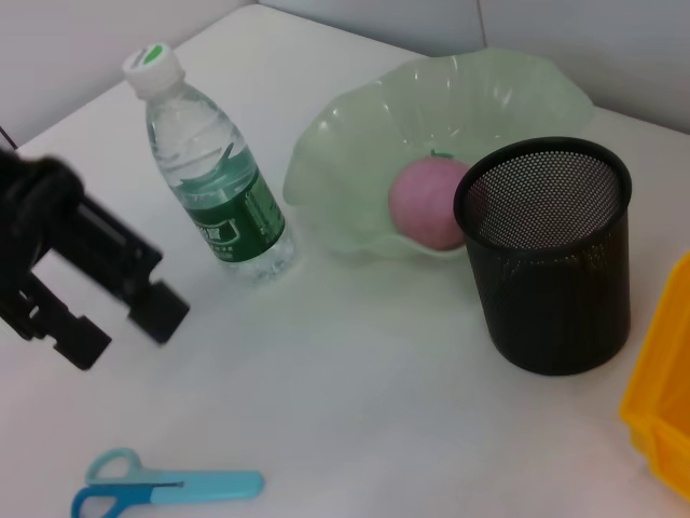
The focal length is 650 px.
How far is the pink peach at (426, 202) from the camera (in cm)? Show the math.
Physical size ≈ 6.1 cm
Edge pixels: (424, 247), (430, 155)
Apparent size = √((430 - 424)² + (247 - 155)²) = 92 px
Depth = focal length · physical size / apparent size = 650 · 6.1 / 92 = 43.1 cm
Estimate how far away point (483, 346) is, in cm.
39.2
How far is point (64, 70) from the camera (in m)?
0.80
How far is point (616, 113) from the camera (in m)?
0.50
